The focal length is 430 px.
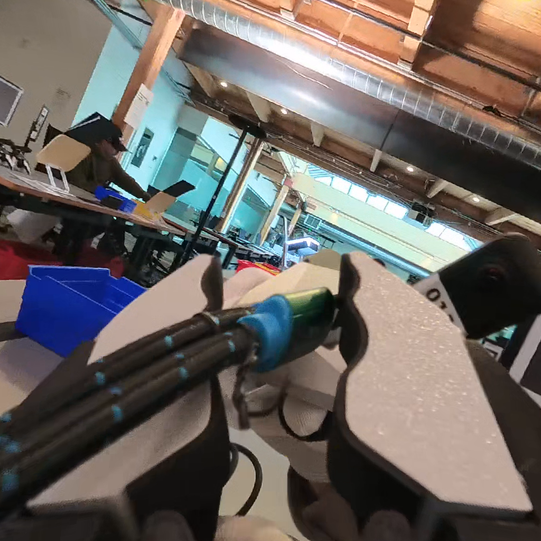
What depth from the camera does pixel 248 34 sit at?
414.6 cm

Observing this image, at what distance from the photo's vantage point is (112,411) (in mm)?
62

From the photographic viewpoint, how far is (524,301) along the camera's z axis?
211 mm

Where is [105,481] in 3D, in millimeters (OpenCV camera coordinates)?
(-25, 32, 63)

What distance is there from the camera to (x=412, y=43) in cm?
377.6

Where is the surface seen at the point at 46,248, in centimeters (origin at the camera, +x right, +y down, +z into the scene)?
(-211.1, -18.3, 409.8)

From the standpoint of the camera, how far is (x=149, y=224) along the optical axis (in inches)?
144.56

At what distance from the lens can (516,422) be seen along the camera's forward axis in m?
0.07

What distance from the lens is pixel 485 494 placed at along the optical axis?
6.0 centimetres

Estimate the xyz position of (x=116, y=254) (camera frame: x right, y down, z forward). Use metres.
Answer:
(-1.327, -0.109, 3.729)

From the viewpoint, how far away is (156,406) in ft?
0.22

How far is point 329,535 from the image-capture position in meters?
0.30
